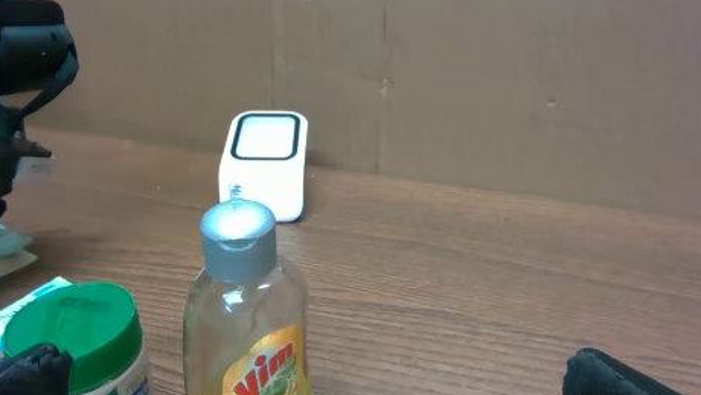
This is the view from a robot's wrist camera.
To center the bottle at <247, 375> on the tool axis, the gripper moves 36 millimetres to the left and 89 millimetres down.
The along-axis distance from the fingertips to the bottle at <247, 375> works out to 88 millimetres.
